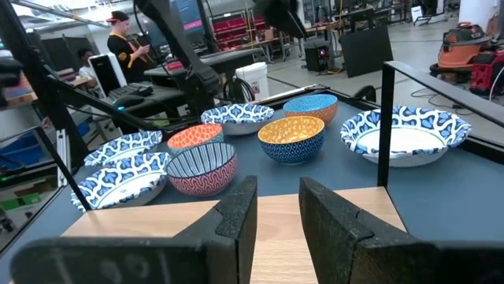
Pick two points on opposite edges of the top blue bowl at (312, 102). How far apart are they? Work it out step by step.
True span ≈ 12.1 cm
Opposite edges: (283, 106), (336, 100)
Span in the image = √((336 − 283)² + (106 − 100)²) = 53 px
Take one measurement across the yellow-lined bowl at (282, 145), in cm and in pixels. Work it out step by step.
True span ≈ 11.4 cm
Opposite edges: (260, 140), (323, 140)
Span in the image = 323 − 260 = 63 px
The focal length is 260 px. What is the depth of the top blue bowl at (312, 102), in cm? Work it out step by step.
Distance from the camera = focal length × true span / span in the image = 260 × 12.1 / 53 = 59.4 cm
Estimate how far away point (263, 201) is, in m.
0.315
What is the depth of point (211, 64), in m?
1.151
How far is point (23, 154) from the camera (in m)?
1.814
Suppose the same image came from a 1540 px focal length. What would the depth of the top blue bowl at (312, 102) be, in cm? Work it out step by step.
Distance from the camera = focal length × true span / span in the image = 1540 × 12.1 / 53 = 351.6 cm
